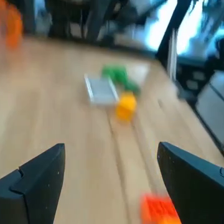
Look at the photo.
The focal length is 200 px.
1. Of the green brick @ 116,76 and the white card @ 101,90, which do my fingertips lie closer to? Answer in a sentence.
Of the two candidates, the green brick @ 116,76 and the white card @ 101,90, the one nearest the TCP is the white card.
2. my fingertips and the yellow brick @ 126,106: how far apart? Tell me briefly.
Distance from the fingertips to the yellow brick @ 126,106: 0.305 m.
